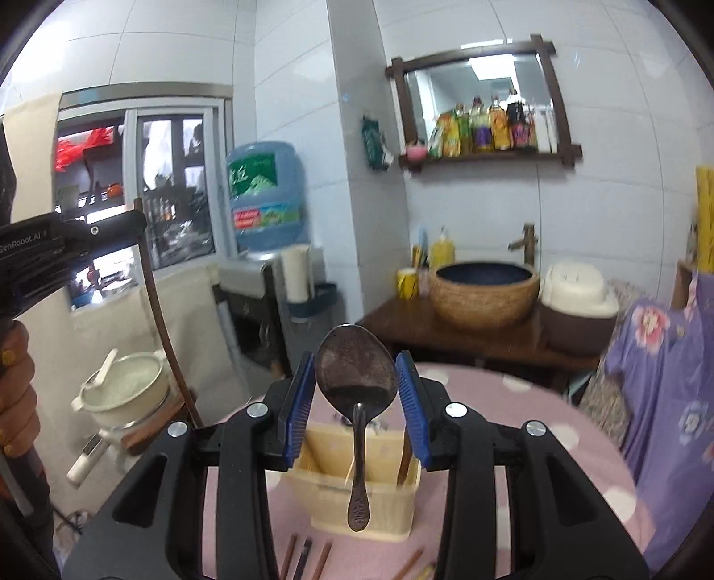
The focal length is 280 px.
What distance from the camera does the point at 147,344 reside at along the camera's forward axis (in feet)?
2.577

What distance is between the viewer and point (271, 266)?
84.6 centimetres

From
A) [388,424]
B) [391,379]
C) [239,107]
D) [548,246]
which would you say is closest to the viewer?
[391,379]

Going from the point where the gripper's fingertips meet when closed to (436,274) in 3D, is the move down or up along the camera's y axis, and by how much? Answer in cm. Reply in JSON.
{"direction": "up", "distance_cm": 8.5}

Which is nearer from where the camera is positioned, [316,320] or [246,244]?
[246,244]

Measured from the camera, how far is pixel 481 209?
1.006 m

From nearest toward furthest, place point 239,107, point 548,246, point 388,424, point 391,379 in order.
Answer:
point 391,379 → point 388,424 → point 548,246 → point 239,107

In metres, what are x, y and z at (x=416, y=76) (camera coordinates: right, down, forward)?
(0.276, -0.968, 0.951)

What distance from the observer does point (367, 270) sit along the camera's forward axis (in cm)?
100.5

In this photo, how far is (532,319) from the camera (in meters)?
0.758

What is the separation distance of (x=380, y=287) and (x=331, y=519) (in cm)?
89.1

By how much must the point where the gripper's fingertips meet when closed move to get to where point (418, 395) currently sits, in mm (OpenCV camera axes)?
(20, 0, -42)

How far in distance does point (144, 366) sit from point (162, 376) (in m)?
0.129

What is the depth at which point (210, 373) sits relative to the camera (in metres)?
1.012

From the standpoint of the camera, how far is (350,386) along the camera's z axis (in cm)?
12.0

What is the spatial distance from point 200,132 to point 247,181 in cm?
46.2

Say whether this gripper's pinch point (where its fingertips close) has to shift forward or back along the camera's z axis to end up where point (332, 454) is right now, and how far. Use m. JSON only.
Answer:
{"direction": "forward", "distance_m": 0.154}

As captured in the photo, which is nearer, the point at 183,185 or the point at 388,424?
the point at 388,424

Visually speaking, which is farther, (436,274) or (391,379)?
(436,274)

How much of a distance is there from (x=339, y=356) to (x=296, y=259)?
2.402ft

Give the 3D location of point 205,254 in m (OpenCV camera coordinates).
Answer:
(-0.634, -0.145, 1.036)

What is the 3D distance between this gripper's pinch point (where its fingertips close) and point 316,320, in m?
0.922

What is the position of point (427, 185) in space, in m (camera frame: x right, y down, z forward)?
(0.314, -0.455, 1.116)

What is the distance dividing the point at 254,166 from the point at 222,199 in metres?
0.324

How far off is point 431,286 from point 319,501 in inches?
28.17

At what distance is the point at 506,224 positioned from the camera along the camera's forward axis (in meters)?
0.962

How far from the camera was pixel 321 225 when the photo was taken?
3.293 ft
